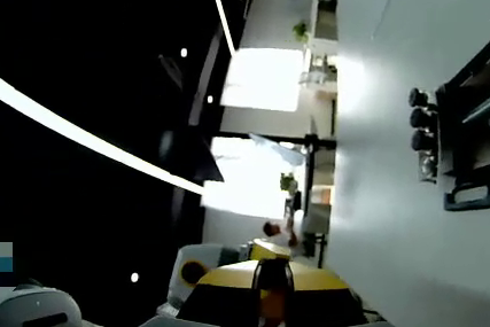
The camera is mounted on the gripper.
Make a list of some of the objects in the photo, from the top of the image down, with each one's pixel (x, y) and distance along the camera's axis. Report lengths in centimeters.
green potted plant: [300, 31]; 411.8 cm
black knob: [417, 98]; 19.4 cm
black knob: [419, 118]; 18.9 cm
black knob: [421, 140]; 18.3 cm

